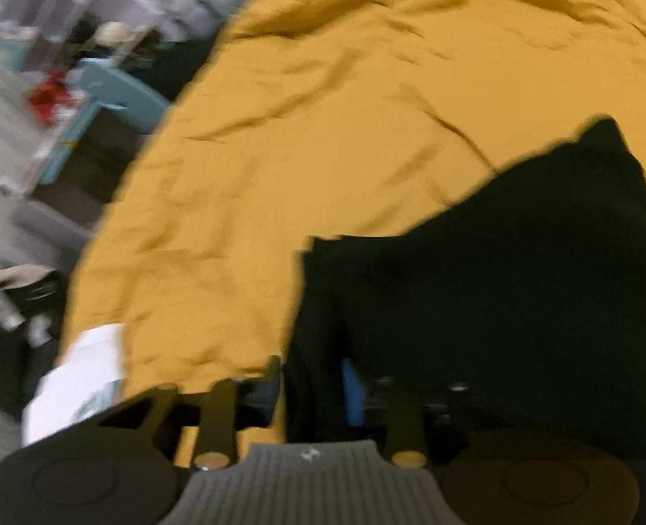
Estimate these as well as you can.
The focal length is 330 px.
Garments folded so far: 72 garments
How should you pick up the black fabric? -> Pinch an edge and lift gently.
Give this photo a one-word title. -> Laundry
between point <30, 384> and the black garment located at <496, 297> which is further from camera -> point <30, 384>
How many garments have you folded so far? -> I have folded 72 garments so far.
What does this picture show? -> A gripper is positioned over a bed with a mustard-yellow cover, next to a piece of black fabric, with a cluttered floor off to the left.
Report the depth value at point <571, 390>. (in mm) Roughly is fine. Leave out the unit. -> 112
